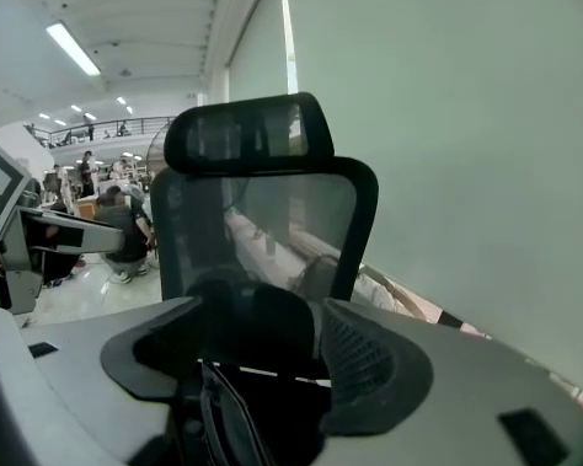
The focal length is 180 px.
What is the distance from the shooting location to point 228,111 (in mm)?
358

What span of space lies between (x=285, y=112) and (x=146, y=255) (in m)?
2.35

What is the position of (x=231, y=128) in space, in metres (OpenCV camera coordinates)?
(-0.129, -0.233, 0.362)

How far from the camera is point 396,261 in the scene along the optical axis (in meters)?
0.64

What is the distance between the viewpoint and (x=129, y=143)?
264.8 cm

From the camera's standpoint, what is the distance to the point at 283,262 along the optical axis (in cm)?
42.3

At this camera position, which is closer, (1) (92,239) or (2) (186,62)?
(1) (92,239)

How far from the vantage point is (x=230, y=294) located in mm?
411

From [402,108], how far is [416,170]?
7.90 inches

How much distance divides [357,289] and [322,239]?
0.39 m

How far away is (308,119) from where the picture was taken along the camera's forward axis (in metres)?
0.32

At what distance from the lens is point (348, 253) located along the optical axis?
40.5 cm

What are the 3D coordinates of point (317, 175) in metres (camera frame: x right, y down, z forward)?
(0.057, -0.119, 0.379)

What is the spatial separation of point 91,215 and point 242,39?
356.5 cm

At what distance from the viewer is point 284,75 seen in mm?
964

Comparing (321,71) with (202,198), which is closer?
(202,198)

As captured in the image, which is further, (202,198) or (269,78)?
(269,78)
